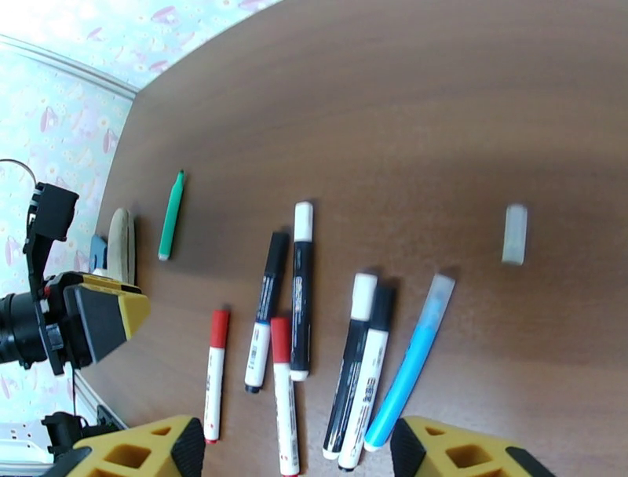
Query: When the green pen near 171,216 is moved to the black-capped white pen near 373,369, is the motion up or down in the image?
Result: down
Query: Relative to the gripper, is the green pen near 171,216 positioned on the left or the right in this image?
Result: left
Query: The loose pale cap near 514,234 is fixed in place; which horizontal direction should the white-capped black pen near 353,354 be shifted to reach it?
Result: right
